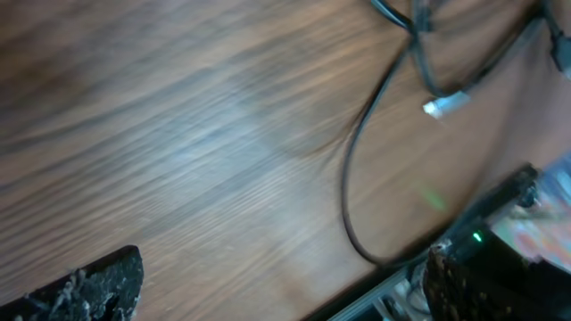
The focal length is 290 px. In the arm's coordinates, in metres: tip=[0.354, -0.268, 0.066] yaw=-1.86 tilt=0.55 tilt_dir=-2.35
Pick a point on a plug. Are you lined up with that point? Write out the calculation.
Plug: at (558, 57)
Where the gripper would land: (215, 144)
Gap right in the picture ~ 0.317 m
Gap up in the picture ~ -0.008 m (measured parallel to the ground, though from here the point appears above the landing spot)
Picture right, in the arm's axes = (cos(yaw), sin(yaw)) = (cos(-1.86), sin(-1.86)) = (-0.285, -0.958)
Picture up, in the arm's axes = (-sin(yaw), cos(yaw)) = (0.958, -0.285)
Move = gap right * picture right + gap up * picture up = 0.317 * (-0.285, -0.958) + (-0.008) * (0.958, -0.285) = (-0.098, -0.301) m
Goal = tip + move = (0.354, -0.268) + (-0.098, -0.301) = (0.256, -0.569) m
Distance to move = sqrt((-0.098)**2 + (-0.301)**2) = 0.317 m
Lined up (within 0.02 m)? 0.317 >= 0.02, so no
